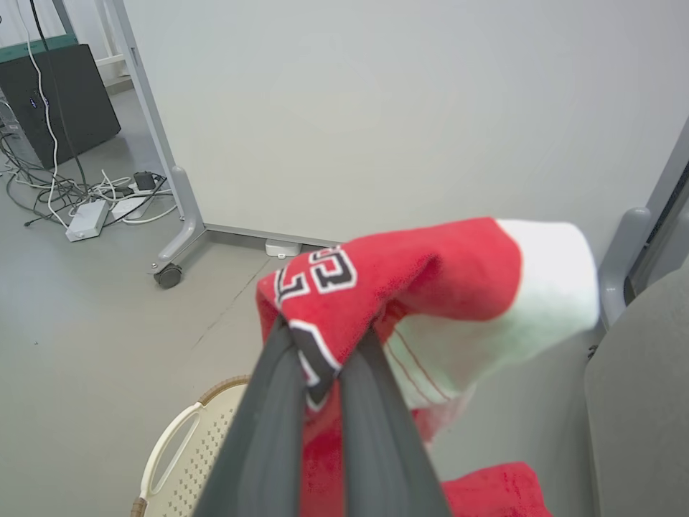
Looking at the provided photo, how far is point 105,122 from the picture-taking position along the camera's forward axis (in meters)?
1.804

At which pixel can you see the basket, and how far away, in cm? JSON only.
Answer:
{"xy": [185, 459], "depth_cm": 42.5}

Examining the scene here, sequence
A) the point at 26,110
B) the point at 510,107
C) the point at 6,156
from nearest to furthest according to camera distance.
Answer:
the point at 510,107
the point at 26,110
the point at 6,156

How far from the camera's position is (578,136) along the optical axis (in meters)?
0.564

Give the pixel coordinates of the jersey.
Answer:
(428, 279)

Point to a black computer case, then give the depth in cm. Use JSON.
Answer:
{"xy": [63, 93], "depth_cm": 153.8}

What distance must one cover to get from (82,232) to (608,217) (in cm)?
136.4

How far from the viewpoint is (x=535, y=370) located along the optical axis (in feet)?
2.108

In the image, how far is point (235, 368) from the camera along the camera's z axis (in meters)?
0.666

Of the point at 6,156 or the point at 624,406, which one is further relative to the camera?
the point at 6,156

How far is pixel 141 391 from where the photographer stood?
635 millimetres

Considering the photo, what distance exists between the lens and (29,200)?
1.302 metres

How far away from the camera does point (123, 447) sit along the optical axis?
0.553 metres

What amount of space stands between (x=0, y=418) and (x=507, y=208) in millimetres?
1033

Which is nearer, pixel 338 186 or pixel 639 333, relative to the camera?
pixel 639 333

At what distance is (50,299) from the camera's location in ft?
2.790

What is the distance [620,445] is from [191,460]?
49.0 cm

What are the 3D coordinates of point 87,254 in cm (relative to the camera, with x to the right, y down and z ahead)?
(-76.9, -1.2, 99.4)

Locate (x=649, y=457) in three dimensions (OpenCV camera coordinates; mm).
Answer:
(273, 178, 311)

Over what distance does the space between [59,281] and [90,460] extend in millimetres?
585
